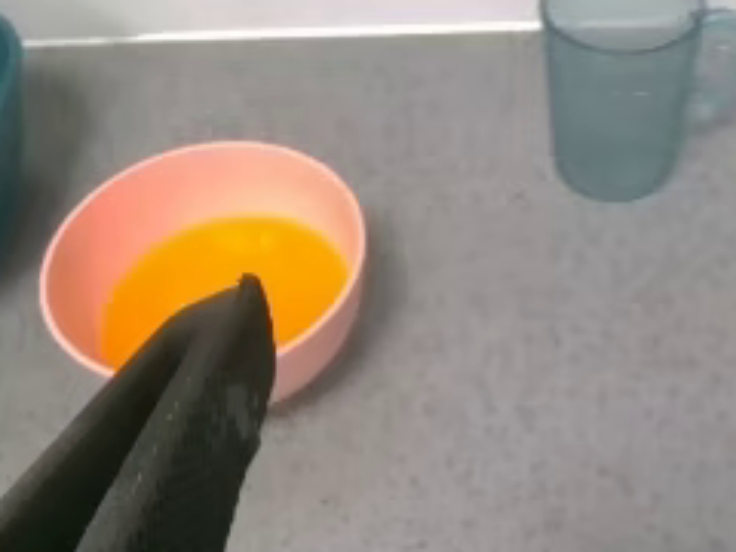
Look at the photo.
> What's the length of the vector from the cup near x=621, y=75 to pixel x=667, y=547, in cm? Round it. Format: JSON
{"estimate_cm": 23}
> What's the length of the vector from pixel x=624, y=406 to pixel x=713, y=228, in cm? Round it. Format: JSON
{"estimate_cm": 13}
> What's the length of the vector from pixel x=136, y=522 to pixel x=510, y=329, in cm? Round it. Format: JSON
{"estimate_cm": 44}
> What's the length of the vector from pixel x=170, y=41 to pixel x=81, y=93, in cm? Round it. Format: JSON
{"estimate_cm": 7}
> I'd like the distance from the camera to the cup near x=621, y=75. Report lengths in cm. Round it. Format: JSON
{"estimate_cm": 49}
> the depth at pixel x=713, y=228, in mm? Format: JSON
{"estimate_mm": 540}
